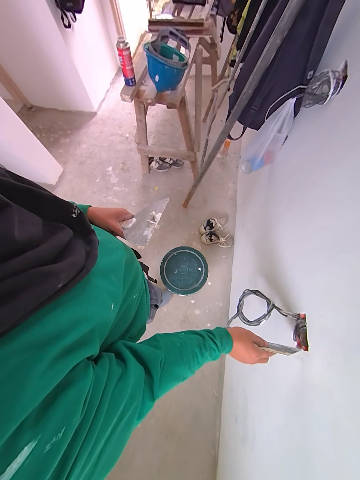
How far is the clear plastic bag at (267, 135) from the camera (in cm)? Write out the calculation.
Edges: (295, 98), (243, 173)
Real size parallel to the image plane ≈ 40.9 cm
Apparent size = √((295 - 243)² + (173 - 98)²) = 91 px
Focal length ≈ 170 px
Depth = focal length · real size / apparent size = 170 · 40.9 / 91 = 76.4 cm
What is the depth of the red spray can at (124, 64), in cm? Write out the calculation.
Edges: (120, 36), (131, 86)
Real size parallel to the image plane ≈ 26.2 cm
Apparent size = √((131 - 120)² + (86 - 36)²) = 51 px
Depth = focal length · real size / apparent size = 170 · 26.2 / 51 = 87.3 cm
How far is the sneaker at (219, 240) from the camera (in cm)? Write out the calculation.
Edges: (200, 237), (233, 242)
Real size parallel to the image plane ≈ 27.7 cm
Apparent size = √((233 - 200)² + (242 - 237)²) = 33 px
Depth = focal length · real size / apparent size = 170 · 27.7 / 33 = 142.7 cm
